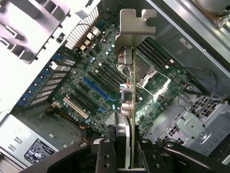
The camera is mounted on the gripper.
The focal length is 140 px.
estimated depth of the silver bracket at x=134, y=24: 9.5 cm
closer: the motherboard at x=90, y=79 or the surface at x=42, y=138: The surface at x=42, y=138
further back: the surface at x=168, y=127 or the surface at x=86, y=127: The surface at x=168, y=127
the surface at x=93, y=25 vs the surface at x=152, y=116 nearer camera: The surface at x=93, y=25
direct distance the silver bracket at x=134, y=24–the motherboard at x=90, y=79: 32.5 cm
